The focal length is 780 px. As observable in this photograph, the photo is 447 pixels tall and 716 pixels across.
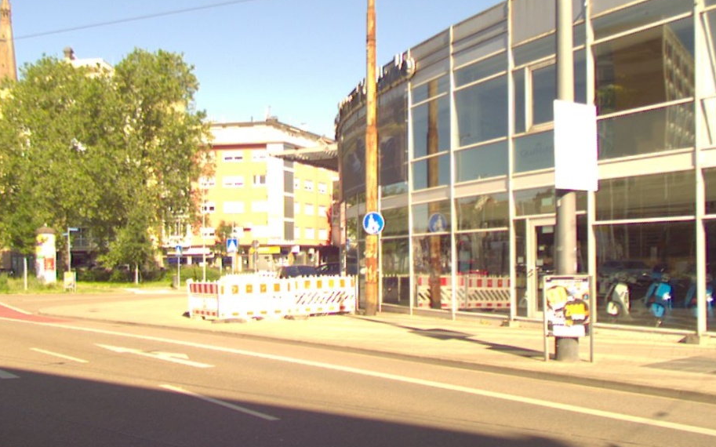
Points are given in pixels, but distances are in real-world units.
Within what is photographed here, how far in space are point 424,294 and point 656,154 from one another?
32.2 feet

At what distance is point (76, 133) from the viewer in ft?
214

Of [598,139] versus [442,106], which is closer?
[598,139]

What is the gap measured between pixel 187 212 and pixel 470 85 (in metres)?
49.4

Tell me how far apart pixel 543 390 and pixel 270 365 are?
4364 millimetres

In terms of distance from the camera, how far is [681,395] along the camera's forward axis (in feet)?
31.5

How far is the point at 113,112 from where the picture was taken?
199 feet

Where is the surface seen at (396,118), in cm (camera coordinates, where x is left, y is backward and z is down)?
(-100, -2237, -286)

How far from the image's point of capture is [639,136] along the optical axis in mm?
15228

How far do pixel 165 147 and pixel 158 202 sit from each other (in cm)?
440

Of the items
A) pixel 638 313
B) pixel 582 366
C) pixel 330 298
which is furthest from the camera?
pixel 330 298

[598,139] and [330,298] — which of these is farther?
[330,298]

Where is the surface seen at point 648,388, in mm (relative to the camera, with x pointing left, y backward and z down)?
(-3459, -9908, 1946)

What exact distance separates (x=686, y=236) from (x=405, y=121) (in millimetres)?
16401

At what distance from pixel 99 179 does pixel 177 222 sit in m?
8.11

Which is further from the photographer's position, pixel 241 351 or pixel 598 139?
pixel 241 351

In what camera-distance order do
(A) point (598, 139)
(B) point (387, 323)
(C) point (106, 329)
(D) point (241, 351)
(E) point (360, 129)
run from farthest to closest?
(E) point (360, 129) > (C) point (106, 329) > (B) point (387, 323) > (D) point (241, 351) > (A) point (598, 139)

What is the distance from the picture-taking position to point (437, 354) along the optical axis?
13232mm

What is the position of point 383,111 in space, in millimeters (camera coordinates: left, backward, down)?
(-673, -23455, -3187)

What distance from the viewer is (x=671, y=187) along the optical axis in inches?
636

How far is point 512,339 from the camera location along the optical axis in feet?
48.8

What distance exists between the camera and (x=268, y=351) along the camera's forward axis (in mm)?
14651

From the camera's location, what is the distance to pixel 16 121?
219ft
